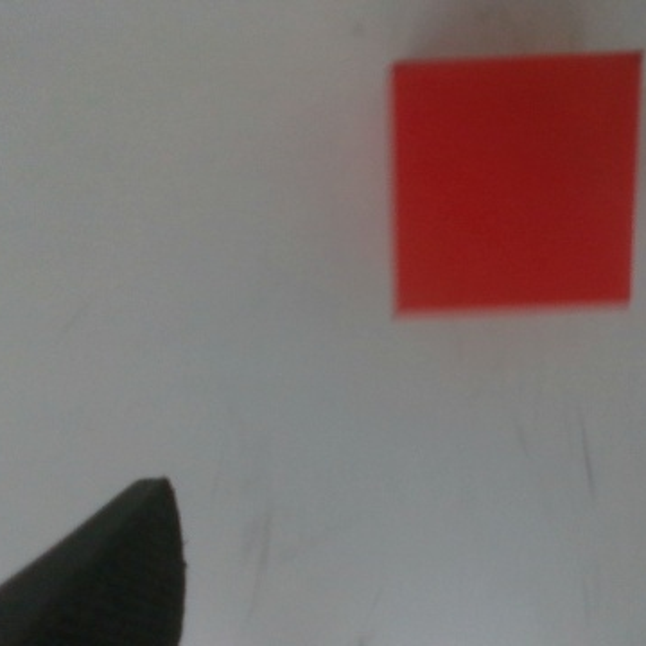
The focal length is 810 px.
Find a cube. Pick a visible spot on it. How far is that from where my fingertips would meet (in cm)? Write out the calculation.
Where the fingertips would meet: at (437, 535), depth ≈ 11.9 cm
Cube: at (517, 180), depth ≈ 16.5 cm
Ahead = object depth - fingertip depth = 16.5 - 11.9 = 4.6 cm
Right of the fingertips ≈ 1.8 cm
Down from the fingertips ≈ -6.0 cm
Total distance = sqrt(ahead^2 + right^2 + down^2) = sqrt(4.6^2 + 1.8^2 + (-6.0)^2) = 7.8 cm
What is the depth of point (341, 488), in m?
0.235
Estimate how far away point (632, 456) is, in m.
0.235
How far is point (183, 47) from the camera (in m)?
0.207
